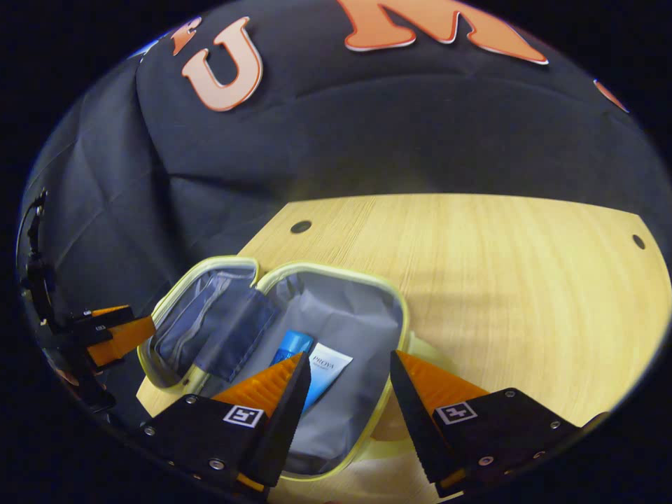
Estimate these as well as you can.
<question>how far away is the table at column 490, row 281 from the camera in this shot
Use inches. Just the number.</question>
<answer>10.4</answer>
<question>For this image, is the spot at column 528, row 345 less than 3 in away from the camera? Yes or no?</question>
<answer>No.</answer>
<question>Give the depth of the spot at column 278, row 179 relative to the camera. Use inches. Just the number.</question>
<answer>21.6</answer>
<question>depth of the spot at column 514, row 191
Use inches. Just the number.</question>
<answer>13.8</answer>
